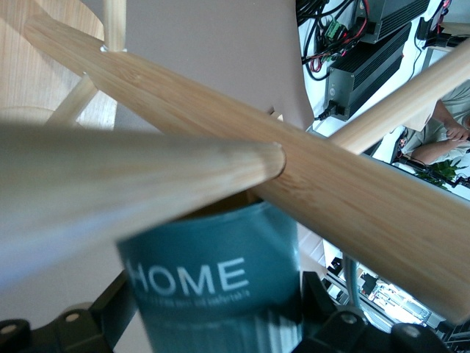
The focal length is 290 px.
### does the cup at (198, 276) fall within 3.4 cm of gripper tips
no

